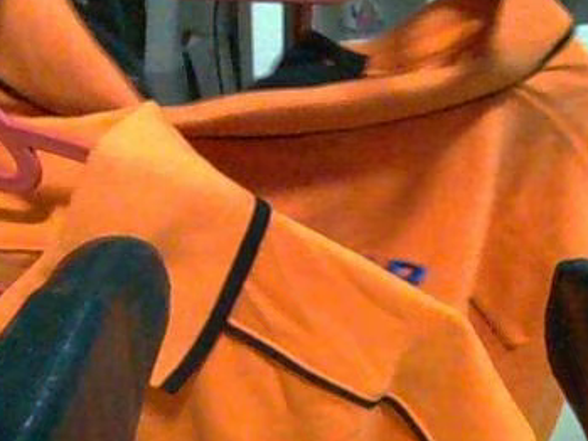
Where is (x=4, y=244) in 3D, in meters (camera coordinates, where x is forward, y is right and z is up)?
(0.226, -0.096, -0.008)

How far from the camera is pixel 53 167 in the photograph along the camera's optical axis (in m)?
0.217

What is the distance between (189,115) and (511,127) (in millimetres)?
118

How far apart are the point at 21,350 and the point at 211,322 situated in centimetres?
14.2

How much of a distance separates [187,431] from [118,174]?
97 mm

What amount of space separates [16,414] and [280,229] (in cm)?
14.5

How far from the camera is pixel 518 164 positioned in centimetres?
25.9

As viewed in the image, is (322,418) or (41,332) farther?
(322,418)

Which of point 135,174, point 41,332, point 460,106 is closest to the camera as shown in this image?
point 41,332

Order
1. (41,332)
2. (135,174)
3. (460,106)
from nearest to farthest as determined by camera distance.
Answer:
(41,332) → (135,174) → (460,106)

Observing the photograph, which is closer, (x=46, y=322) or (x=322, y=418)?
(x=46, y=322)

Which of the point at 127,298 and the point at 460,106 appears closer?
the point at 127,298

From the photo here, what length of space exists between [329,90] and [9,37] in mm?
103

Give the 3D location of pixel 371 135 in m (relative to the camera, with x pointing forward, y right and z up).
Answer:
(0.254, 0.029, 0.032)

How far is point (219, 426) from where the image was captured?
23.2 centimetres

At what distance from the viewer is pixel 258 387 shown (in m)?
0.227

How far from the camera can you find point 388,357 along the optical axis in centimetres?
22.0

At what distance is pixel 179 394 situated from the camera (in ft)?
0.749

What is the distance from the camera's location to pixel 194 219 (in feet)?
0.644

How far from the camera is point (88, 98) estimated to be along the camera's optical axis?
21.1 cm

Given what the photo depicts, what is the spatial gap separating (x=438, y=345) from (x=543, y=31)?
11.9cm

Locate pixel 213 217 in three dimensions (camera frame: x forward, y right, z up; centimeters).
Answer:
(19.7, -2.3, 0.1)

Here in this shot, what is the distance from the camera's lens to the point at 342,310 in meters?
0.214
